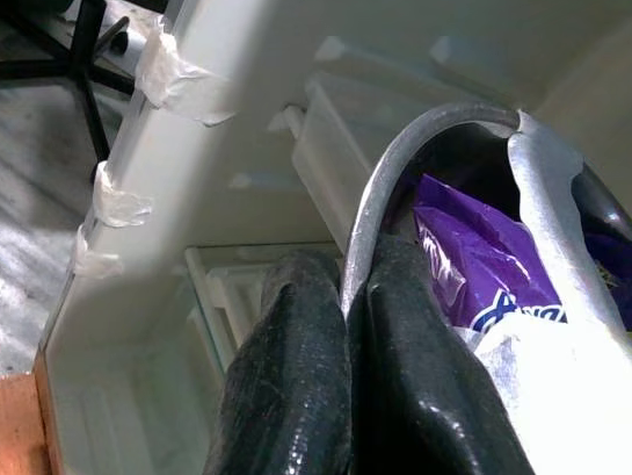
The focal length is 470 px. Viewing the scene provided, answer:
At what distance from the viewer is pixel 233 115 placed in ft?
1.01

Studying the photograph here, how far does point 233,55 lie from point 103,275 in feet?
0.81

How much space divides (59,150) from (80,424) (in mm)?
686

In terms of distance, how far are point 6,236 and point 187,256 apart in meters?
0.60

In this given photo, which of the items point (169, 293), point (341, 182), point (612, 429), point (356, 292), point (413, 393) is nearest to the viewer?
point (413, 393)

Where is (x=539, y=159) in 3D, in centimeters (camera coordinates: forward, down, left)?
(14.6, -2.4, -6.9)

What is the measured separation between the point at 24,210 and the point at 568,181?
3.151 feet

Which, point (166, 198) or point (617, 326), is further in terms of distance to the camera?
point (166, 198)

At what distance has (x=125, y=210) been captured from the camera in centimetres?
34.9

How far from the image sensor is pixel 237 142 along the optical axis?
13.03 inches

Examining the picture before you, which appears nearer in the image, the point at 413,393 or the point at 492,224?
the point at 413,393

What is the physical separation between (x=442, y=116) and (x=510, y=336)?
6.1 cm

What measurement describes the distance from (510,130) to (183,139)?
0.731 ft

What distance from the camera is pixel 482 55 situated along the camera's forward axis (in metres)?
0.35

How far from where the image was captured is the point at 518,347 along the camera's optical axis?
10.4 centimetres

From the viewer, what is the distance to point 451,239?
0.12 meters

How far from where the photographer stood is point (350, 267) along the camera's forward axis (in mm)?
87

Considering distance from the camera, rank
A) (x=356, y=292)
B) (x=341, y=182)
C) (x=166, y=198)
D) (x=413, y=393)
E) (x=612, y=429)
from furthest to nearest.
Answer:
1. (x=166, y=198)
2. (x=341, y=182)
3. (x=612, y=429)
4. (x=356, y=292)
5. (x=413, y=393)

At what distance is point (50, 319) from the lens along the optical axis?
500mm

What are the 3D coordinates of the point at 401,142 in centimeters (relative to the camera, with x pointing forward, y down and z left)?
(11.6, -2.4, -2.1)

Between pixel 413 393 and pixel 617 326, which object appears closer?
pixel 413 393

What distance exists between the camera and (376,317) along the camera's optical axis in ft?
0.23

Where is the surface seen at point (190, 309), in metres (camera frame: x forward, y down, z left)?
(0.428, 0.066, 0.116)
